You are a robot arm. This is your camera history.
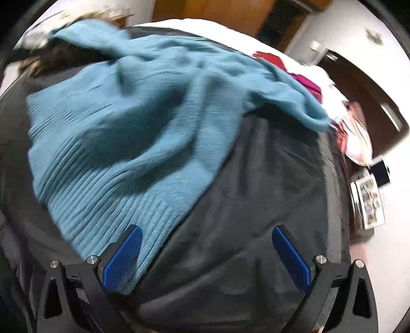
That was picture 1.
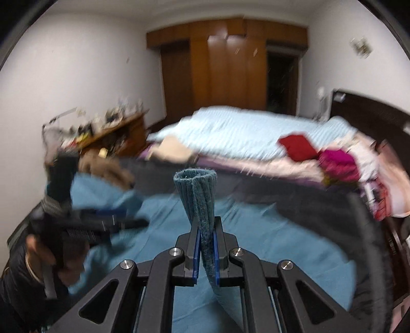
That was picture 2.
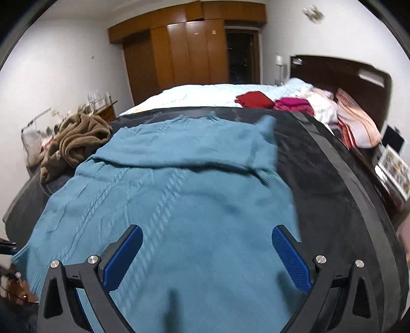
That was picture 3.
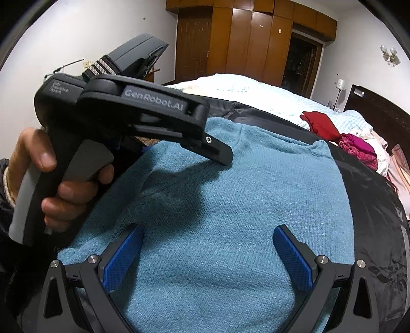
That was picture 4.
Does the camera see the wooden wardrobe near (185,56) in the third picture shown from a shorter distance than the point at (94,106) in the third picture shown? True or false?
false
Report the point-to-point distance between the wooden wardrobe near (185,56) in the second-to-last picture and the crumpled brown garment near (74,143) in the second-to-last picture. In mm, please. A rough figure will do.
In the real scene, the wooden wardrobe near (185,56) in the second-to-last picture and the crumpled brown garment near (74,143) in the second-to-last picture are separated by 3259 millimetres, point to point.
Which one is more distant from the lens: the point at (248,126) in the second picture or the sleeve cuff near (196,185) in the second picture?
As for the point at (248,126) in the second picture and the sleeve cuff near (196,185) in the second picture, the farther away is the point at (248,126) in the second picture.
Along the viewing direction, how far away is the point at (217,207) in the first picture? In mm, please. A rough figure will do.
The photo places the point at (217,207) in the first picture at a depth of 172 millimetres.
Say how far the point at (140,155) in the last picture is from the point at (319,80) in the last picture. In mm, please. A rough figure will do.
The distance from the point at (140,155) in the last picture to the point at (319,80) in the last picture is 4017 millimetres.
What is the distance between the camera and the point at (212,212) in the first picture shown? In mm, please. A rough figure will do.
Seen from the camera, the point at (212,212) in the first picture shown lies at a depth of 168 millimetres.
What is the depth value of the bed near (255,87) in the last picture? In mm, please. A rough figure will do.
From where the picture was taken, the bed near (255,87) in the last picture is about 1291 millimetres away.
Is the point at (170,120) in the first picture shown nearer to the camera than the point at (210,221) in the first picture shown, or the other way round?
Looking at the point at (210,221) in the first picture shown and the point at (170,120) in the first picture shown, the camera sits closer to the point at (210,221) in the first picture shown.
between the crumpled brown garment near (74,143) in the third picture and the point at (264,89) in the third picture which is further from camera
Comparing the point at (264,89) in the third picture and the crumpled brown garment near (74,143) in the third picture, the more distant object is the point at (264,89) in the third picture.
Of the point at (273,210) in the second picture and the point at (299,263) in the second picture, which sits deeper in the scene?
Seen from the camera, of the point at (273,210) in the second picture and the point at (299,263) in the second picture the further one is the point at (273,210) in the second picture.
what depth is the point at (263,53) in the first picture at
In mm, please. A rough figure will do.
The camera is separated from the point at (263,53) in the first picture by 902 millimetres.
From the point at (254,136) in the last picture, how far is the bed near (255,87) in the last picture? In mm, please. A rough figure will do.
In the real scene, the point at (254,136) in the last picture and the bed near (255,87) in the last picture are separated by 1440 millimetres, point to point.
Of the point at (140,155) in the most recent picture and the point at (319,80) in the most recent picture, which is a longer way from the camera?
When the point at (140,155) in the most recent picture and the point at (319,80) in the most recent picture are compared by camera distance, the farther is the point at (319,80) in the most recent picture.
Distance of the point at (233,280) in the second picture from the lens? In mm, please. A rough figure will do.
Looking through the camera, the point at (233,280) in the second picture is about 68 millimetres away.
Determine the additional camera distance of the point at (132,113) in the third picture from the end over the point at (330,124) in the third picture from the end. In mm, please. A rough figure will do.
Depth-wise, the point at (132,113) in the third picture from the end exceeds the point at (330,124) in the third picture from the end by 1358 millimetres.
